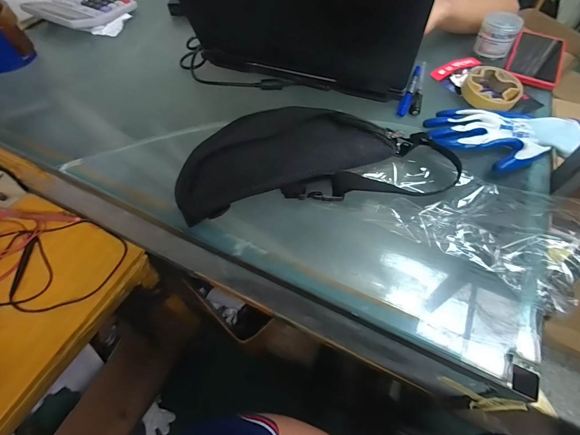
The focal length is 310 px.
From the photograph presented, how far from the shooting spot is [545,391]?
49.3cm

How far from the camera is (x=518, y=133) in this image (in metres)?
0.42

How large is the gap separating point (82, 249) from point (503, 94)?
0.73m

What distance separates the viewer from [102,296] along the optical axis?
0.53 m

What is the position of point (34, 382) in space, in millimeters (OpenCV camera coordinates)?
(-365, 236, 464)

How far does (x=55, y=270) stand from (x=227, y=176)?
0.39 metres

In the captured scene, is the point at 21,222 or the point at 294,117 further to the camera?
the point at 21,222

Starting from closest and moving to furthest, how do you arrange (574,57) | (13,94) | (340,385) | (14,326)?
(14,326) < (13,94) < (340,385) < (574,57)

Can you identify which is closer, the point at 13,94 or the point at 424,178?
the point at 424,178

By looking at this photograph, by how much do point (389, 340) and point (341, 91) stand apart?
1.206 ft

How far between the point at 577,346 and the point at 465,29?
3.403 ft

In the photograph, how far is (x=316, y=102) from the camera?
0.50m

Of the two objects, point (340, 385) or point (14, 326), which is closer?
point (14, 326)

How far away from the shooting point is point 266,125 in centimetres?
41.1

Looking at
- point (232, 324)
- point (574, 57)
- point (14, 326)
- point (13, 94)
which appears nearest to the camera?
point (14, 326)

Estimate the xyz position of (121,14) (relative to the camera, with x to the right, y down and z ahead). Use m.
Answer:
(-0.349, -0.422, 0.634)

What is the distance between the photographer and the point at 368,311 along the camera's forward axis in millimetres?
325

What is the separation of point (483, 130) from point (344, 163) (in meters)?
0.20

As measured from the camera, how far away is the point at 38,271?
54.3 centimetres

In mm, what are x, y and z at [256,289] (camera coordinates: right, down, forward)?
(-46, 99, 443)

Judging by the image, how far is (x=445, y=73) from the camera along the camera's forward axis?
0.52 meters

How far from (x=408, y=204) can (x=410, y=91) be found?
0.738 ft

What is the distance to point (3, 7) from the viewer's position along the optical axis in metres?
0.51
